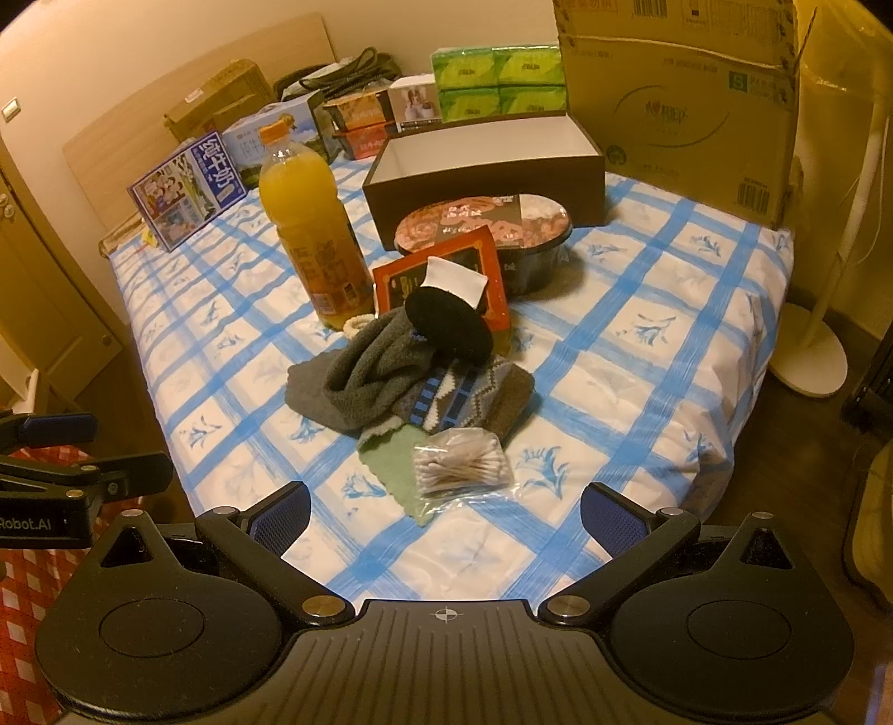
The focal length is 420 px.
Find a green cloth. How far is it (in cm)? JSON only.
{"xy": [385, 454], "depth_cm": 39.2}
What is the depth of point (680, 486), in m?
0.326
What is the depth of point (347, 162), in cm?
96.7
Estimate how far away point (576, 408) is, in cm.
38.9
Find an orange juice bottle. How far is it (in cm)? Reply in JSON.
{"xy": [299, 192], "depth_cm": 39.8}
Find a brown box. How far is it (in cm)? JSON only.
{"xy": [234, 94], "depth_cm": 120.4}
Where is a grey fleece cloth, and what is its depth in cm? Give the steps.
Pixel: (345, 388)
Edges: (344, 348), (382, 414)
Apparent size = √((382 - 344)² + (414 - 348)²) = 76 px
True size ≈ 7.1 cm
Distance = focal length · true size / apparent size = 420 · 7.1 / 76 = 39.2 cm
